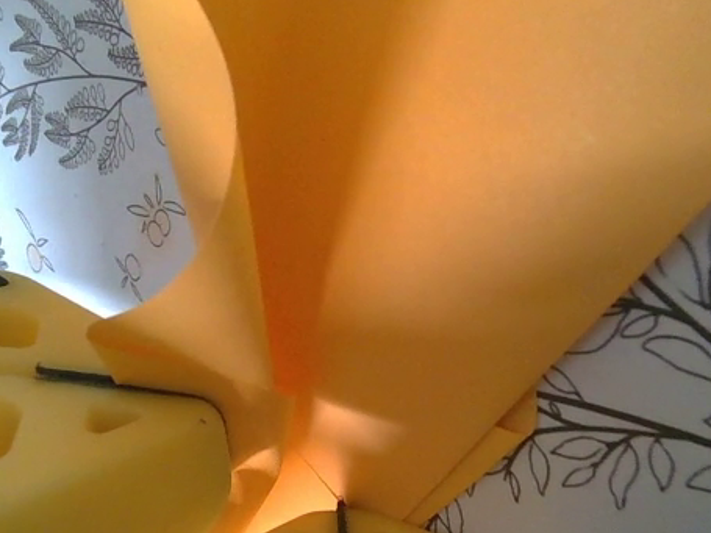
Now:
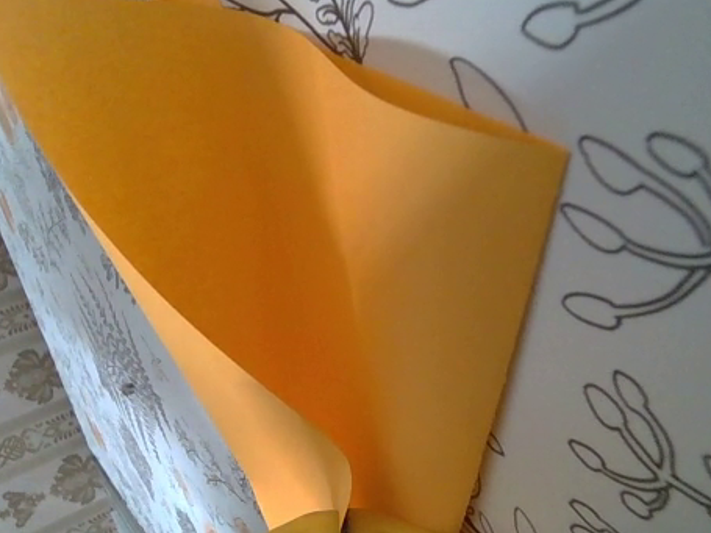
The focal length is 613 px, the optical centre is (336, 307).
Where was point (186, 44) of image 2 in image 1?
out of view
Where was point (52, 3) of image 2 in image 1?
out of view
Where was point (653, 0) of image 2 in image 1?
out of view
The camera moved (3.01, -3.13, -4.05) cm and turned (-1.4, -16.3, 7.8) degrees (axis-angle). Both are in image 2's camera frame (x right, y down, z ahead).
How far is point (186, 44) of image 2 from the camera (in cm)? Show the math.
Match in image 1: out of view, so can't triangulate
Estimated depth ~ 7.7 cm
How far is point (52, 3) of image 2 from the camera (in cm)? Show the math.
Match in image 1: out of view, so can't triangulate
Estimated depth ~ 7.9 cm
